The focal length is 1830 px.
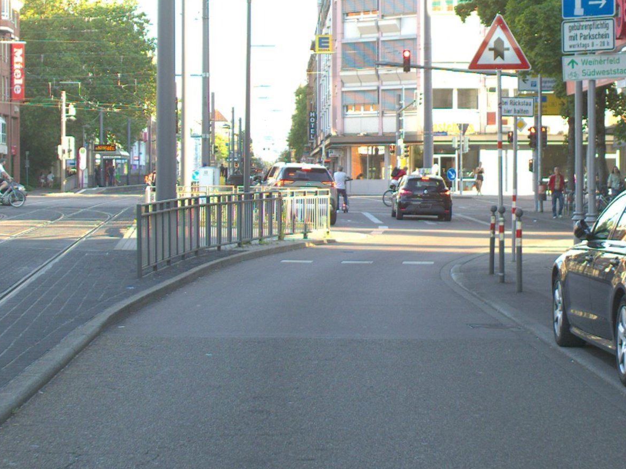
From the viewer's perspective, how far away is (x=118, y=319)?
17.3 meters

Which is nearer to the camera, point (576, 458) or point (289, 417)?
point (576, 458)

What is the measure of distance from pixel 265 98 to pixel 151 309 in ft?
45.3

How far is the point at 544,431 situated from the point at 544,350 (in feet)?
16.3

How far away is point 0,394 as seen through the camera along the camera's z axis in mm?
11919

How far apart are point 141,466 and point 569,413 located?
11.2ft

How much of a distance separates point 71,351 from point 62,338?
3.03 feet

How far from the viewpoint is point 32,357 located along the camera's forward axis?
45.9 feet

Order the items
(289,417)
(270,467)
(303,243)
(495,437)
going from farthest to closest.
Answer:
(303,243) > (289,417) > (495,437) > (270,467)

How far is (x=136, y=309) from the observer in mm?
18768

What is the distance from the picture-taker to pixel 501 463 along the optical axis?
31.9 ft

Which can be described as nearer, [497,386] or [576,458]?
[576,458]

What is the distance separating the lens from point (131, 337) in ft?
53.9

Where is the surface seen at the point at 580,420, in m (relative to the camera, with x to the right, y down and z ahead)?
(1.67, 1.16, 11.46)

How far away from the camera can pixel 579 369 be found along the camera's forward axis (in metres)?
14.4

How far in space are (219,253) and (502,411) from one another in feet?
60.2

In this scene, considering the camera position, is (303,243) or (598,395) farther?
(303,243)

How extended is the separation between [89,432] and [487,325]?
315 inches

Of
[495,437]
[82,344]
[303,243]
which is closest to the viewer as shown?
[495,437]

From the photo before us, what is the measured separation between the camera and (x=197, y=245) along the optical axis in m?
27.6

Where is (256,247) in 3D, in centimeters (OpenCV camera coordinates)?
(-98, 23, 3165)

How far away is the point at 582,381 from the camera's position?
13.6 meters

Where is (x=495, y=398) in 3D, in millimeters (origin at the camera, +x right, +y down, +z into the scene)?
(1246, 1114, 12468)
